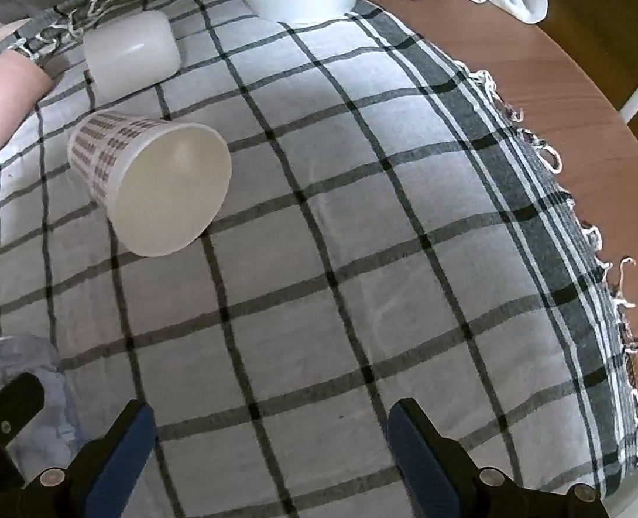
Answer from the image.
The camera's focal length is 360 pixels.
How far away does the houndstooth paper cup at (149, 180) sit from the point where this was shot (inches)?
6.0 in.

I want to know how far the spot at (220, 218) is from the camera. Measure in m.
0.204 m.

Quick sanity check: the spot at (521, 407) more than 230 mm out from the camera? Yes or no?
No.

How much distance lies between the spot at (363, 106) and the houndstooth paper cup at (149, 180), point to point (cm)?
15.1 cm.

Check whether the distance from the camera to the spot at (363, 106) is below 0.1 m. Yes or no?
No.

